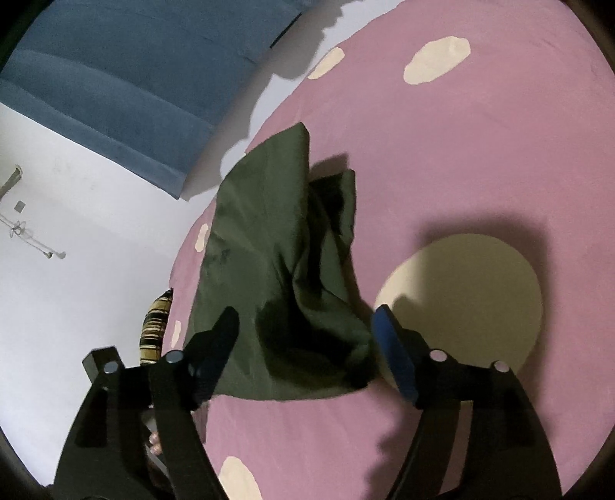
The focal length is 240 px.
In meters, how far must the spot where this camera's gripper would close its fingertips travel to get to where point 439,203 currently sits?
0.107

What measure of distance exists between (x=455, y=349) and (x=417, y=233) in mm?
76

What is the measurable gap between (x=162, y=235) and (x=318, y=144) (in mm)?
1251

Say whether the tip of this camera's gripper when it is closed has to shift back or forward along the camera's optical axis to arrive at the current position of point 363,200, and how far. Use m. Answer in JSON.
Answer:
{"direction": "forward", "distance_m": 0.066}

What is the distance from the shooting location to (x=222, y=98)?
22.86 inches

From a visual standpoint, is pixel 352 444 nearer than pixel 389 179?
Yes

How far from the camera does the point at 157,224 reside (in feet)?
3.716

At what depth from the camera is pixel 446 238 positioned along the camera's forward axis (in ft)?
0.395

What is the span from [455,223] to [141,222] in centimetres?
143.7

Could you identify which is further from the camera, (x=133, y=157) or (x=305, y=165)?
(x=133, y=157)

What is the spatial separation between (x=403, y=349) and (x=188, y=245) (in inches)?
38.18

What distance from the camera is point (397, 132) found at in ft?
0.625

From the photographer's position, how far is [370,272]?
160 millimetres

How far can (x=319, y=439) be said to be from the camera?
128 millimetres

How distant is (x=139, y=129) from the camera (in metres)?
0.601

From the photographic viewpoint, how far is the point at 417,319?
117mm

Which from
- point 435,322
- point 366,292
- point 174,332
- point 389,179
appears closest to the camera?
point 435,322

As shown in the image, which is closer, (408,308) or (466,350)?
(466,350)

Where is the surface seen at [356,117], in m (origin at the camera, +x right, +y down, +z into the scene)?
(0.060, -0.164, 0.256)

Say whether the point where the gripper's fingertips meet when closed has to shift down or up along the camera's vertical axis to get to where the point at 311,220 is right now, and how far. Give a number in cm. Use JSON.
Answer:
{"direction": "up", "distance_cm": 6.2}

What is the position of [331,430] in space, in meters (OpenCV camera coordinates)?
(0.016, 0.121, 0.126)

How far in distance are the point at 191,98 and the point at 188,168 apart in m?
0.277

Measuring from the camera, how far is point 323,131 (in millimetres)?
310

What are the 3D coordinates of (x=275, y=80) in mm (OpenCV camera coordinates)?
(-101, -542, 609)

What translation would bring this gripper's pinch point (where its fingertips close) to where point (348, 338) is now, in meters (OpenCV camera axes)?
(0.026, 0.021, 0.016)

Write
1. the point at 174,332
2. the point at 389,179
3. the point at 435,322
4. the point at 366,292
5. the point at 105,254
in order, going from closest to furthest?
the point at 435,322 < the point at 366,292 < the point at 389,179 < the point at 174,332 < the point at 105,254

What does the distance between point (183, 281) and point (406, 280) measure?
82.8cm
